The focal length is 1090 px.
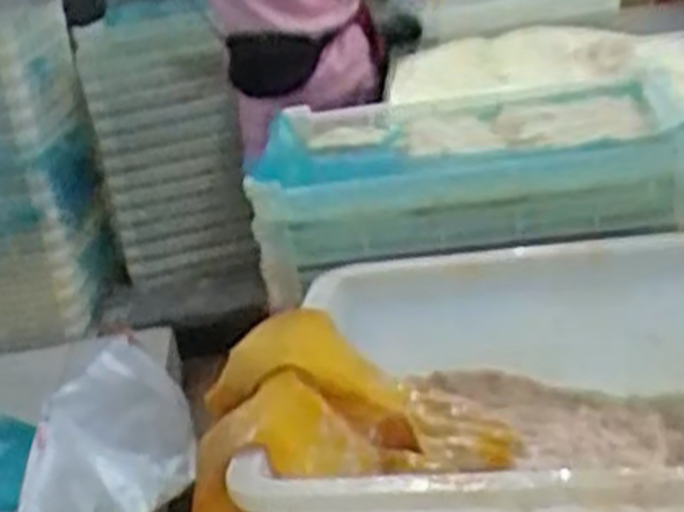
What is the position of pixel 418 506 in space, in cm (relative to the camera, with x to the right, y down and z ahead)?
(4.9, 15.9, 69.3)

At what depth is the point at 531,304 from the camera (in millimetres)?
966

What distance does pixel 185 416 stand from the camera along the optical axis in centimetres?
235.1

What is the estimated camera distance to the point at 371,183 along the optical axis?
1432 millimetres

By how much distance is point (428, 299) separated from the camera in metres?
0.99

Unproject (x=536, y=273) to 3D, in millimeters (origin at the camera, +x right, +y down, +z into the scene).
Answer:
(169, 15, 956)

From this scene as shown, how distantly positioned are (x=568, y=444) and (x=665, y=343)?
0.445 ft

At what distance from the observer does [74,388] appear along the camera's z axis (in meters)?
2.48

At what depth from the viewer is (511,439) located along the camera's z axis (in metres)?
0.92

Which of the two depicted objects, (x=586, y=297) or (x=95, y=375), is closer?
(x=586, y=297)

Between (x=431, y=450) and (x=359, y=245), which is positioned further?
(x=359, y=245)

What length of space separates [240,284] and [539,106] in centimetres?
144.2

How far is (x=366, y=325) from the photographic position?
1.05 meters

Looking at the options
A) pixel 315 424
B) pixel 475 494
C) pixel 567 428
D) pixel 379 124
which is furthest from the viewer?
pixel 379 124

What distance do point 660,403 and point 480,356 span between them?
17.1 centimetres

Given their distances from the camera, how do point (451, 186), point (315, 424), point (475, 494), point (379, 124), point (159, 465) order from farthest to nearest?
point (159, 465), point (379, 124), point (451, 186), point (315, 424), point (475, 494)

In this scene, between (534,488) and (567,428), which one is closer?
(534,488)

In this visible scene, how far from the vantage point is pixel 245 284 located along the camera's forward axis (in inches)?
115.27

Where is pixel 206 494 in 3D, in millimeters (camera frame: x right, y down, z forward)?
(-97, 171, 775)

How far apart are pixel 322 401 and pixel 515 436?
0.586 ft

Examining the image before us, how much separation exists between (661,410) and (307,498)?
1.225ft

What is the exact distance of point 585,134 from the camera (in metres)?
1.64

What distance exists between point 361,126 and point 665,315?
0.92m
